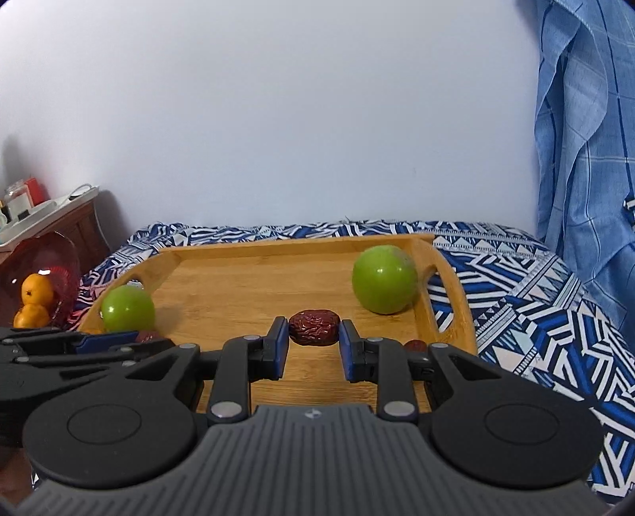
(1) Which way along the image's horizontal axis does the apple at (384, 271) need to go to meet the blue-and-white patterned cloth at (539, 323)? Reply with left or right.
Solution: Right.
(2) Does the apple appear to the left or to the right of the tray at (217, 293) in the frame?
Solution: Right.
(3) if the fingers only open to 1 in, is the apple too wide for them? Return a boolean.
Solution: True
